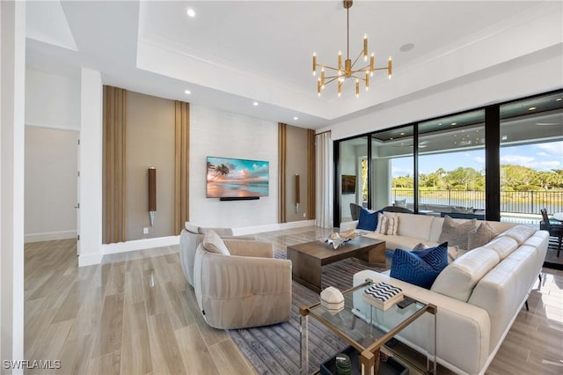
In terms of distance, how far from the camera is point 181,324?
6.64ft

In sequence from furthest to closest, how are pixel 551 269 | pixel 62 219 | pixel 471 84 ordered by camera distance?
pixel 62 219 > pixel 471 84 > pixel 551 269

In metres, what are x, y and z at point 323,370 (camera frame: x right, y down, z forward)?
(0.25, 1.09, 1.32)

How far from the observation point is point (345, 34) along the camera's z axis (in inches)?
133

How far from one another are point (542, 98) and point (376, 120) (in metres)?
2.69

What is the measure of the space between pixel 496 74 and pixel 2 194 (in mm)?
5930

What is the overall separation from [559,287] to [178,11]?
5.98m

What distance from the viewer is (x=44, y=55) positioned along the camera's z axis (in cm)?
321

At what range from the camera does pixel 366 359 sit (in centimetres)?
98

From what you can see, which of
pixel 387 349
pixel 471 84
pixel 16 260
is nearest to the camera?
pixel 16 260

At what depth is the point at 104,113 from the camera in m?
4.04

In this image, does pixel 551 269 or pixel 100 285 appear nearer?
pixel 100 285

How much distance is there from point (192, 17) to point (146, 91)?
2028 millimetres

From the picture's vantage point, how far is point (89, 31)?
270cm

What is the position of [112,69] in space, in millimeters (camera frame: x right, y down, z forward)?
(-2730, -1893, 3568)

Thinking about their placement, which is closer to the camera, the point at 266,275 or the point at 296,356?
the point at 296,356

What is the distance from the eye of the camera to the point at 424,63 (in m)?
4.08

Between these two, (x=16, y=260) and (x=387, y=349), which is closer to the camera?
(x=16, y=260)

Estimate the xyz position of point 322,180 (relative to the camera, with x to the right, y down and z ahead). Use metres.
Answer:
(1.28, -0.23, 6.92)

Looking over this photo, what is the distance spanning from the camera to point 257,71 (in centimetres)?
447

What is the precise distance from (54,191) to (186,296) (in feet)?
16.2

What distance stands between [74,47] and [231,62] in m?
2.26

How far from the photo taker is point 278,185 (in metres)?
6.42
